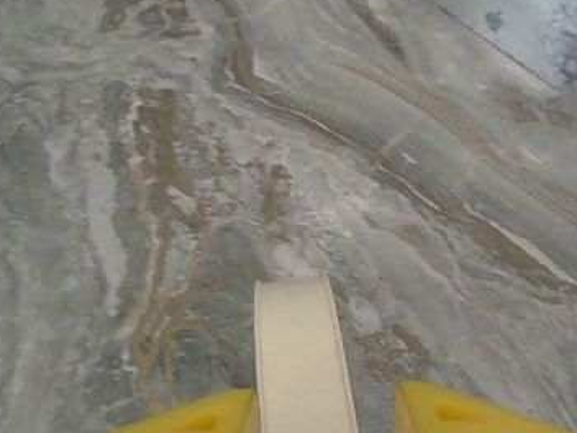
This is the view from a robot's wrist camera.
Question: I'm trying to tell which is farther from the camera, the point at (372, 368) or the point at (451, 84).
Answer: the point at (451, 84)

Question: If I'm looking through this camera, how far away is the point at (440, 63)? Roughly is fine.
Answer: 36 centimeters

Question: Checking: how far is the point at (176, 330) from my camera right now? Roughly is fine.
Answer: 26 centimeters

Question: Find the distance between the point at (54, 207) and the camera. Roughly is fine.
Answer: 27 centimeters

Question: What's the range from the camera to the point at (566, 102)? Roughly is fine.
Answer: 36 centimeters

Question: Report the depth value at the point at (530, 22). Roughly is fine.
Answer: 35 centimeters

